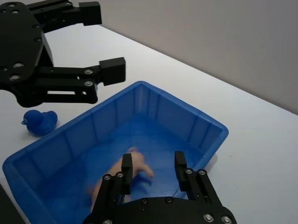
larger camera distance the spot at pixel <250, 211> or the spot at pixel <272, 162> = spot at pixel <272, 162>
extra camera distance the spot at pixel <81, 109> compared to the pig at <138, 162> (mm) = 107
farther of the small blue duck toy at <41, 121> and the spot at pixel <250, 140> = spot at pixel <250, 140>
